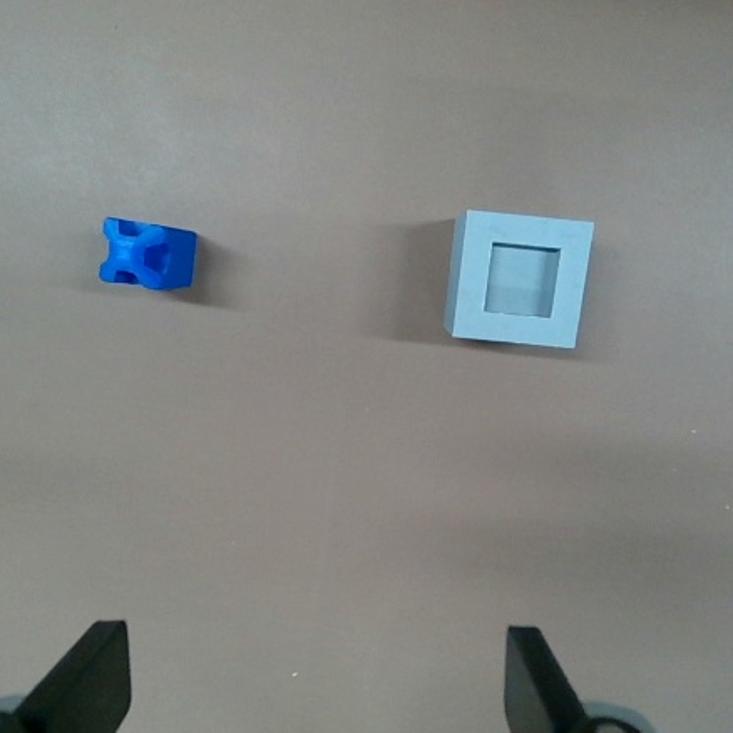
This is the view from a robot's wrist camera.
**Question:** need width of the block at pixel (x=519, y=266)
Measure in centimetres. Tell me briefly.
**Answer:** The span of the block at pixel (x=519, y=266) from edge to edge is 9.5 cm.

